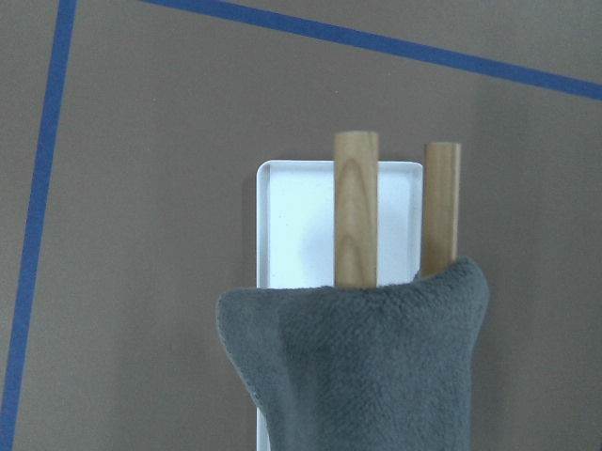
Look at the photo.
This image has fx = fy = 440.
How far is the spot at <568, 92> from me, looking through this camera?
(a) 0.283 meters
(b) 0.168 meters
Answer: (a)
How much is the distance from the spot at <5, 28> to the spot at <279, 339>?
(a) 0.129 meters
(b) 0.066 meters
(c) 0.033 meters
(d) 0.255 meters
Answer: (d)
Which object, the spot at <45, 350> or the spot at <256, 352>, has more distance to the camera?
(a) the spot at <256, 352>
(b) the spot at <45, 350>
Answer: (b)
